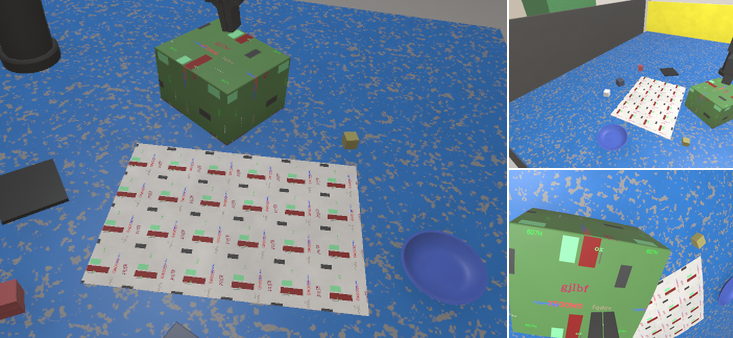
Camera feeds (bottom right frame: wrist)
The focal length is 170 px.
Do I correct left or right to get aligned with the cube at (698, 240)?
Right

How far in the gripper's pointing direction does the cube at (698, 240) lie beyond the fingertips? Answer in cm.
About 13.7 cm

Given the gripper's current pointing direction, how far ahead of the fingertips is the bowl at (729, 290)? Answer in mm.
About 171 mm

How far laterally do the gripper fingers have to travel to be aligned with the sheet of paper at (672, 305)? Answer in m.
0.146 m right

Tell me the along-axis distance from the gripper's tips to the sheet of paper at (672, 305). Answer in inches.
About 5.6 in

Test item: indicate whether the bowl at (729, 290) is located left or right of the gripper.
Right

